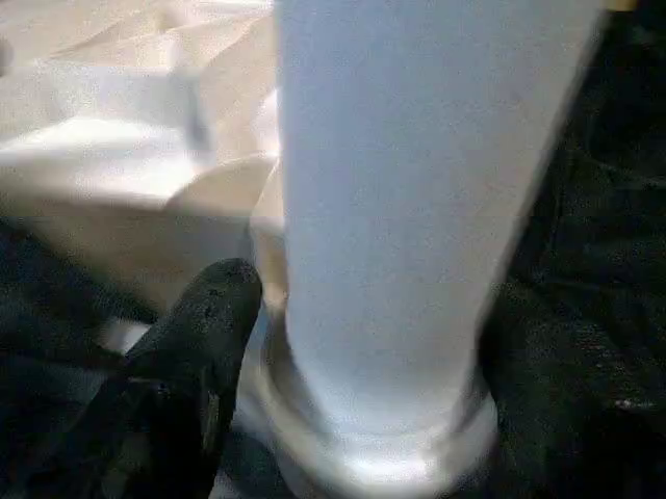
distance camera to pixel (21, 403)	0.14 m
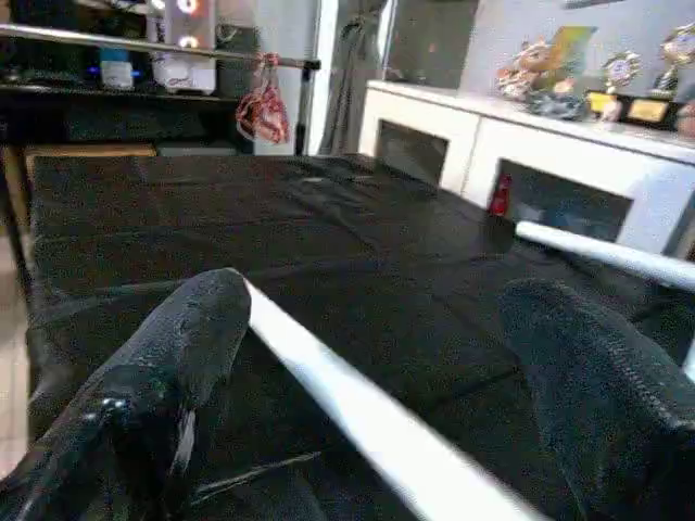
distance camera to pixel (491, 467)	0.28 m
